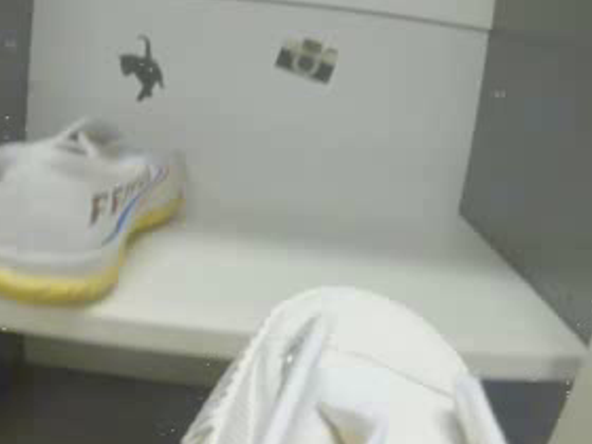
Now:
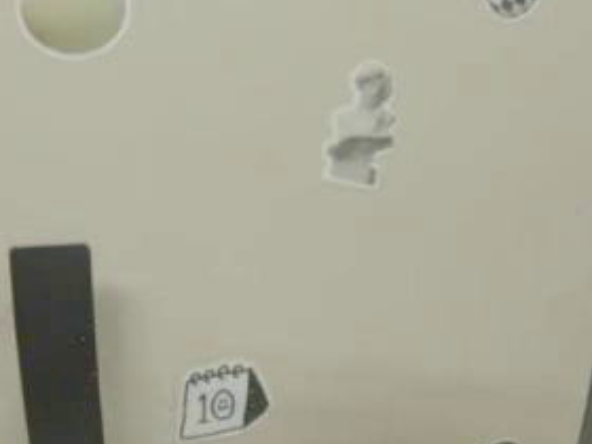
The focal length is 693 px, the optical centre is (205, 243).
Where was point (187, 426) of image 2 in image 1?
moved
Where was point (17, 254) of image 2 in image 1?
moved
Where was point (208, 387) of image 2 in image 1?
moved
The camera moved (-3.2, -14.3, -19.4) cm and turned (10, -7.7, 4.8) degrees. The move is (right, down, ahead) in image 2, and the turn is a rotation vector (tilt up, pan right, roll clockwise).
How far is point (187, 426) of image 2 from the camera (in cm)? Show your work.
Match in image 1: it moved, so can't triangulate
Depth ≈ 31.9 cm
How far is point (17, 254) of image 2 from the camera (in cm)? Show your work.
Match in image 1: it moved, so can't triangulate
Depth ≈ 28.1 cm
